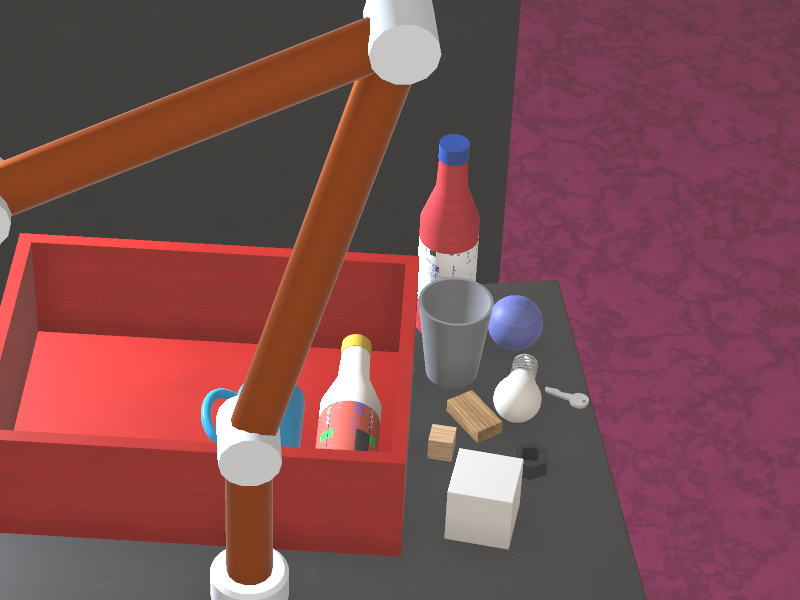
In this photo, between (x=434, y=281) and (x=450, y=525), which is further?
(x=434, y=281)

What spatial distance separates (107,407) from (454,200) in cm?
40.1

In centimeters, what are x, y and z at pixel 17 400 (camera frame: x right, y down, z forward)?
(-37.7, 9.9, 242.9)

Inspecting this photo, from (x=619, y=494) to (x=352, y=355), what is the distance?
43.09 inches

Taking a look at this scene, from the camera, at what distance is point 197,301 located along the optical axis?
2495mm

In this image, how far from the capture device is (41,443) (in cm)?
223.6

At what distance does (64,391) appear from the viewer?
2.46m

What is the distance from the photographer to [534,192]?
3993mm

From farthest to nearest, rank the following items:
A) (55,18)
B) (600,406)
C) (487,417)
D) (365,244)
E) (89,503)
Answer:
(600,406)
(365,244)
(55,18)
(487,417)
(89,503)

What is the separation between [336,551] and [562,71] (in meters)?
2.08

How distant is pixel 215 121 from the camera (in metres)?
1.88

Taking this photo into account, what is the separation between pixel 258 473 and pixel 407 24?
47.2 cm

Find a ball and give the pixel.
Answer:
(515,323)

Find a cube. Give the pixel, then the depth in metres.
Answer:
(483, 498), 2.283 metres

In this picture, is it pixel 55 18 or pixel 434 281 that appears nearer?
pixel 434 281

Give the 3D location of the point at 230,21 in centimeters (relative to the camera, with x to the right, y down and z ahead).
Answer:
(-19.1, -31.5, 278.6)

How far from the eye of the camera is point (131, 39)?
2785 mm

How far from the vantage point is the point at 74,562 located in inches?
90.03

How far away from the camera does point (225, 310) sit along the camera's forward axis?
2.50 m
